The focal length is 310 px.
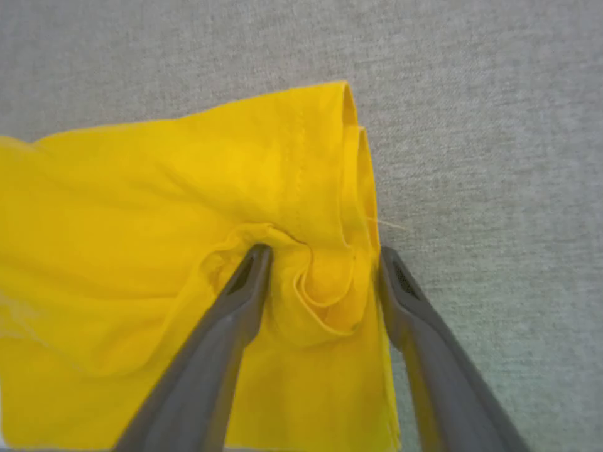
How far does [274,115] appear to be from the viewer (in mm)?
95

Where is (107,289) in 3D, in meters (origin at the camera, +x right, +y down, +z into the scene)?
(-0.067, 0.022, 0.108)

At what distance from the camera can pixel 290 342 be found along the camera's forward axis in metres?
0.098

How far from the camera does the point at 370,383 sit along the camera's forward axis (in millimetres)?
93

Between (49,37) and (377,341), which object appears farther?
(49,37)

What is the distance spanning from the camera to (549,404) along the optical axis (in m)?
0.080

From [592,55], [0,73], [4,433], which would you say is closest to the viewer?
[592,55]

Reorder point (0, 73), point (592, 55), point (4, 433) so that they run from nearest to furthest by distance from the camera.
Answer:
point (592, 55)
point (4, 433)
point (0, 73)

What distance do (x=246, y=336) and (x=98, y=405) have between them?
7.3cm

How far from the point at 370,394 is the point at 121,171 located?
10.9 centimetres

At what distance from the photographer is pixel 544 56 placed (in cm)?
8.7

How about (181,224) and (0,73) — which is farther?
(0,73)

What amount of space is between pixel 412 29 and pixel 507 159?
0.165 ft

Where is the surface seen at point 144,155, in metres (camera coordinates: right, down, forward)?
(-0.053, -0.024, 0.106)

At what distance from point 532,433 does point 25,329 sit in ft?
0.557

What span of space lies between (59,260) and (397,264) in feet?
0.384

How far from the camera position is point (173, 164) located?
0.333ft

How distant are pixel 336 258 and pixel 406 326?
28 millimetres

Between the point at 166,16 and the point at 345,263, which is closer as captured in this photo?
the point at 345,263

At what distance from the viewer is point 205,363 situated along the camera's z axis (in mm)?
65

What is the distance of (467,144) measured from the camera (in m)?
0.090

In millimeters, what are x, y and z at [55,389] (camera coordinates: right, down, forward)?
(-91, 61, 113)

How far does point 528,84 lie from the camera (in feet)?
0.286
